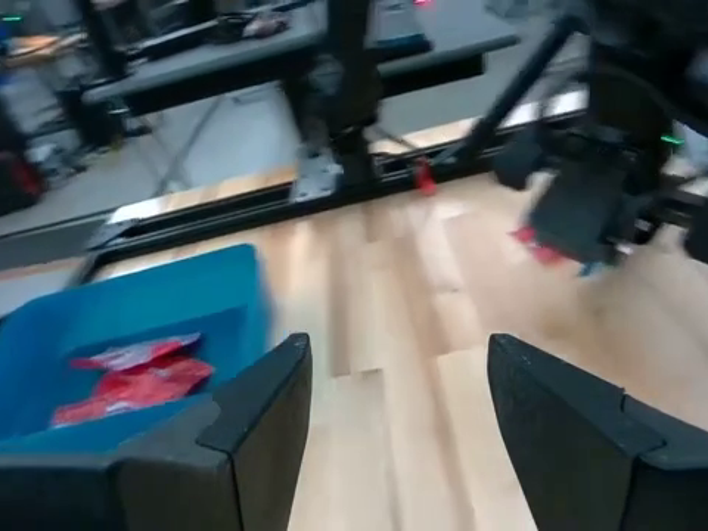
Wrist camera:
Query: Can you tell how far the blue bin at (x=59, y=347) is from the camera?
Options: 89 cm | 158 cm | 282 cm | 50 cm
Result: 50 cm
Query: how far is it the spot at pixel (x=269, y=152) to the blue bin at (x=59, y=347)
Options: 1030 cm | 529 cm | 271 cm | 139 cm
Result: 271 cm
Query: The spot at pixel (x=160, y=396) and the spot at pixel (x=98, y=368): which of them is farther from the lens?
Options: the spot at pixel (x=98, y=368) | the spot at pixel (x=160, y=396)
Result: the spot at pixel (x=98, y=368)
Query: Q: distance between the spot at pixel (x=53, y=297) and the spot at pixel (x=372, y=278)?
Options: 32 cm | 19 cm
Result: 32 cm
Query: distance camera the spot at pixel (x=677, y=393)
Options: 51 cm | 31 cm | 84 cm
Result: 31 cm
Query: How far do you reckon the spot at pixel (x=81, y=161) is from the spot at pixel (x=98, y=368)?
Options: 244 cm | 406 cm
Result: 406 cm
